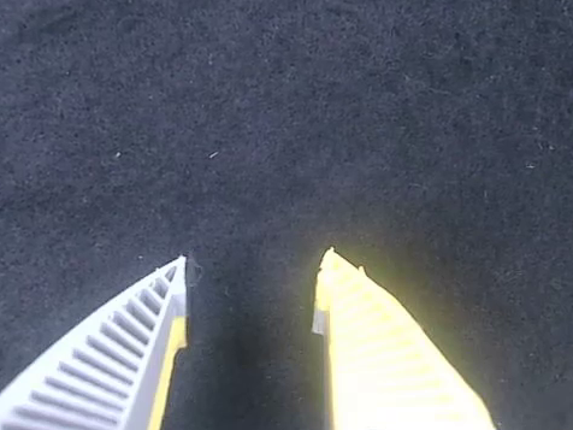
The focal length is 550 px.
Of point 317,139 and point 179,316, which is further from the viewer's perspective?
point 317,139

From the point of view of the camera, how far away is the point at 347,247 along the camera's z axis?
0.168 m

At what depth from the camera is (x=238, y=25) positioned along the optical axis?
15.4cm

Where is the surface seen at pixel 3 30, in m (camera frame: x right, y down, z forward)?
(-0.076, -0.049, 0.140)

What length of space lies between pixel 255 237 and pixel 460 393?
82 millimetres

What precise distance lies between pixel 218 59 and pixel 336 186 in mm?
51

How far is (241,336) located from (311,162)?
56 millimetres

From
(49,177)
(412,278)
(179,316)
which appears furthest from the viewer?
(412,278)

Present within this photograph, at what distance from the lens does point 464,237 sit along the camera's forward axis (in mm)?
176

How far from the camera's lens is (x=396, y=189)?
17.0 centimetres

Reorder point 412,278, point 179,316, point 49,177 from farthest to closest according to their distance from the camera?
1. point 412,278
2. point 49,177
3. point 179,316

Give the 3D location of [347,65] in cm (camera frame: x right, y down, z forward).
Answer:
(1.8, -4.4, 16.2)

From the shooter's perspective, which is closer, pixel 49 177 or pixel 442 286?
pixel 49 177

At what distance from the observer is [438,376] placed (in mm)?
95

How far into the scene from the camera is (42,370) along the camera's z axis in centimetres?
8.7

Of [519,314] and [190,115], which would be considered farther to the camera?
[519,314]

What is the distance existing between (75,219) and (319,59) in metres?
0.084

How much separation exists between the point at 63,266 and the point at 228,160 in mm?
55

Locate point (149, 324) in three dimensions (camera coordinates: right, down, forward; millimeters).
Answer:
(-26, 21, 106)

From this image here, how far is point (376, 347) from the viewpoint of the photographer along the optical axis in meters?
0.103

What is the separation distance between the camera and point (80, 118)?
0.146 metres

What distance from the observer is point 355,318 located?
0.111m

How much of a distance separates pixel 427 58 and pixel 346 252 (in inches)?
2.51
